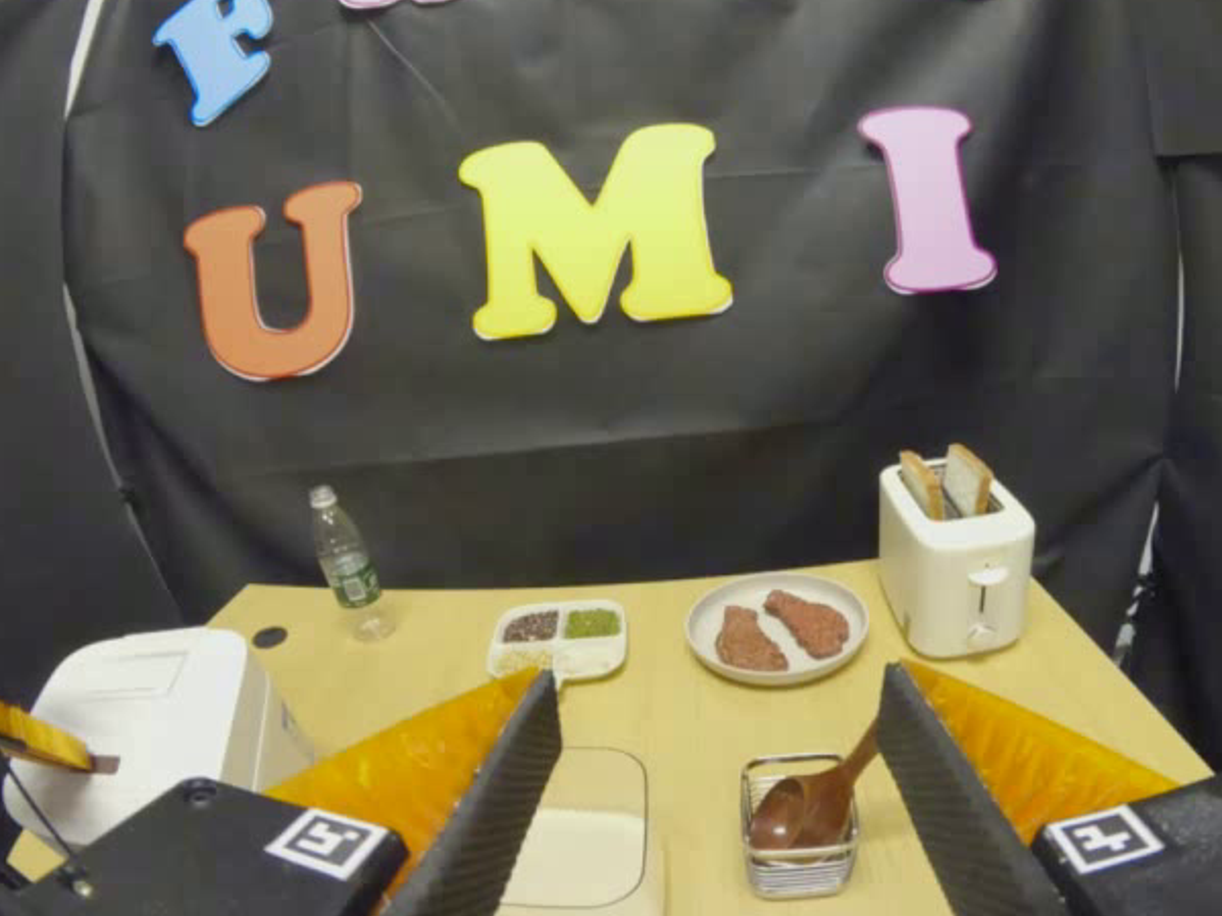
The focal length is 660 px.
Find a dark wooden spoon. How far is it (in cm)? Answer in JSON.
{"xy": [800, 821], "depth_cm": 34.9}
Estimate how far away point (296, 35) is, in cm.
68.9
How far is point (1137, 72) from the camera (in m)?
0.797
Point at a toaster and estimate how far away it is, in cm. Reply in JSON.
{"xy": [955, 566], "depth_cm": 57.7}
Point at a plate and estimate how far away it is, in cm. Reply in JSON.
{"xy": [747, 590], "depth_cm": 77.3}
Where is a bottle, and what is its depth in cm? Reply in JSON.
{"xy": [339, 539], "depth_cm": 68.2}
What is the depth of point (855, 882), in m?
0.356
